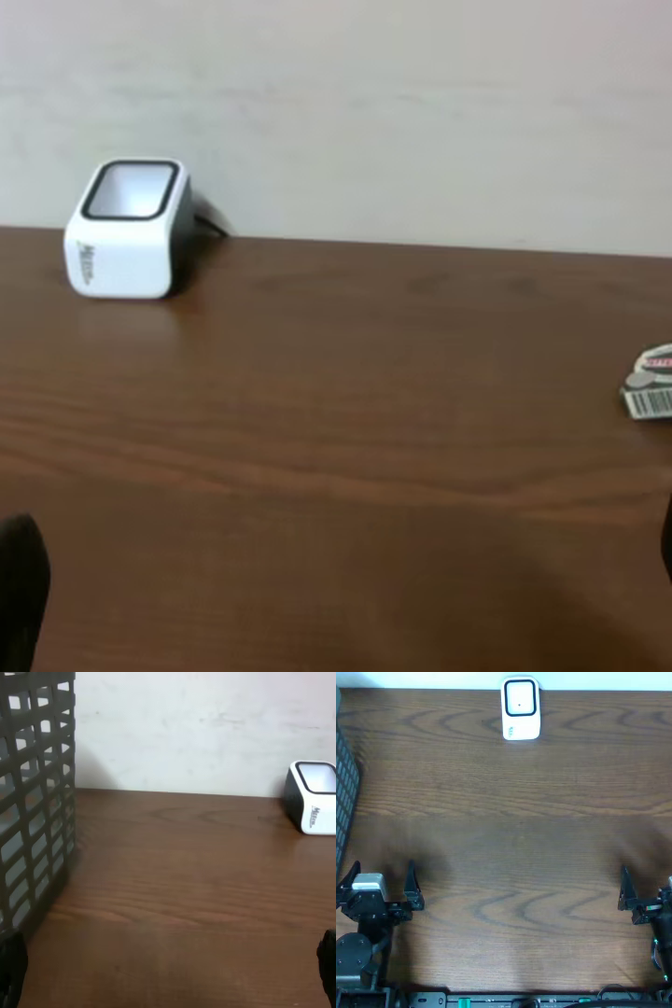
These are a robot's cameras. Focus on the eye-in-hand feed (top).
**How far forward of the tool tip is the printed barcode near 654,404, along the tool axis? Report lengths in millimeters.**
241 mm.

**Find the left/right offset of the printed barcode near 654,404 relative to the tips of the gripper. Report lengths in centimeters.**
18.8 cm to the right.

